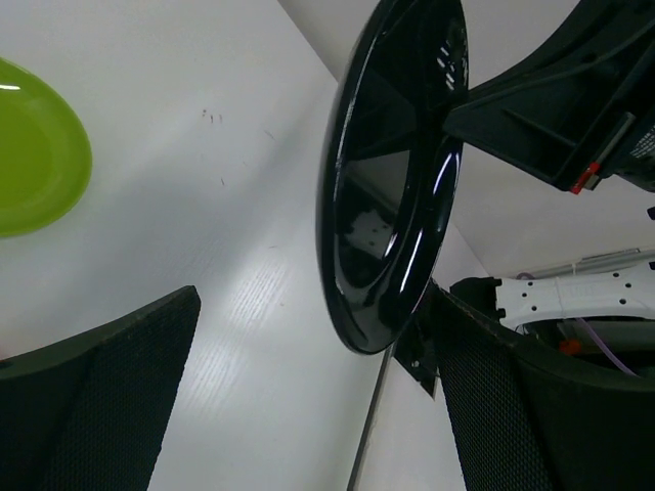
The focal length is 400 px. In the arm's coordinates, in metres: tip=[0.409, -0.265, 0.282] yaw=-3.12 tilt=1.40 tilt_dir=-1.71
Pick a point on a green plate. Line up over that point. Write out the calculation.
Green plate: at (44, 140)
Going straight down, the gripper lands at: (91, 370)
Offset right in the picture ~ -0.084 m
Offset up in the picture ~ 0.175 m
Picture right, in the arm's axes = (cos(yaw), sin(yaw)) = (cos(-3.12), sin(-3.12)) = (-1.000, -0.022)
Picture up, in the arm's axes = (-sin(yaw), cos(yaw)) = (0.022, -1.000)
Move = offset right * picture right + offset up * picture up = -0.084 * (-1.000, -0.022) + 0.175 * (0.022, -1.000) = (0.088, -0.173) m
Target = tip + move = (0.409, -0.265) + (0.088, -0.173) = (0.497, -0.438) m
Distance to move = sqrt(0.088**2 + (-0.173)**2) = 0.194 m
Lined up to begin with (within 0.02 m)? 0.194 >= 0.02, so no
